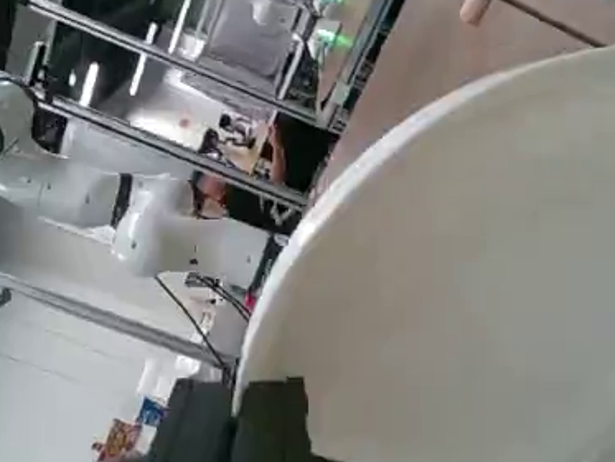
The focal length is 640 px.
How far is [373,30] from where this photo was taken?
2.208m

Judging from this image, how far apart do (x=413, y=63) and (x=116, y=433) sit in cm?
158.2

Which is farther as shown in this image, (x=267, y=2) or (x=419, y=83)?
(x=267, y=2)

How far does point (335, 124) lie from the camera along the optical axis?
2357 mm

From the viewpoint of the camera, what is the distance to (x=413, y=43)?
4.330 ft

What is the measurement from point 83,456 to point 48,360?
0.837 meters

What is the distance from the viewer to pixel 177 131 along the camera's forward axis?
7354mm

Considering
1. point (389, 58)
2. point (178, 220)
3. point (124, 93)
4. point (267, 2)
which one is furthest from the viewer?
point (124, 93)

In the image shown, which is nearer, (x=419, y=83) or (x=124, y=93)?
(x=419, y=83)

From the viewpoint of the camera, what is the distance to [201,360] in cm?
208.8

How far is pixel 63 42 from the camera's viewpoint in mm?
6209

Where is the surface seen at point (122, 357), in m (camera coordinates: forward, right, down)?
(5.303, -1.548, 1.054)

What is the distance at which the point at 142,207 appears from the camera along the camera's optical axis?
3.488ft

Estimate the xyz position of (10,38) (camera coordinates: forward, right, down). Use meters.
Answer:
(5.415, -2.603, -1.686)

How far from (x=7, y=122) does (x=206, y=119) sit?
6554 millimetres

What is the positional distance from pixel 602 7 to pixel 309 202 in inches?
49.64

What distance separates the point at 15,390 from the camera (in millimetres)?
4799

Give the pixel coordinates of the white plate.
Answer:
[541, 287]
